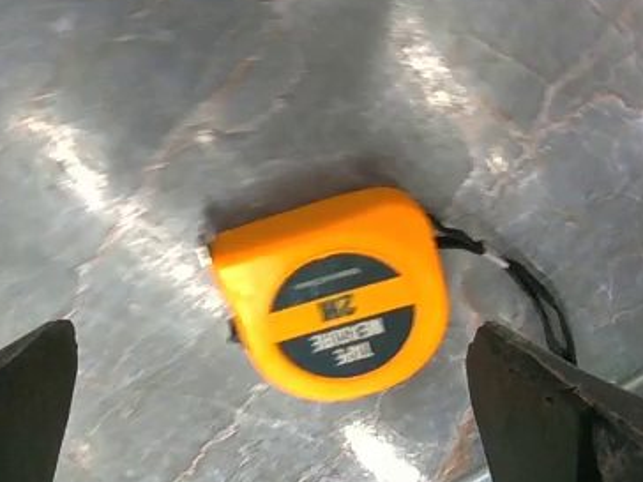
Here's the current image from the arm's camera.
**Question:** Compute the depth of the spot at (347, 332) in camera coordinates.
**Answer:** 7.6 in

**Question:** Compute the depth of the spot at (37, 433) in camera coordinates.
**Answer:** 4.8 in

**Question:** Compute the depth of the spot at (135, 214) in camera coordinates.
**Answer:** 7.7 in

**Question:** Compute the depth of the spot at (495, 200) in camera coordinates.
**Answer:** 8.0 in

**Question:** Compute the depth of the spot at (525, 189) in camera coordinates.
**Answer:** 8.0 in

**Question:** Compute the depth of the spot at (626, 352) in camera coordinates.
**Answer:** 9.1 in

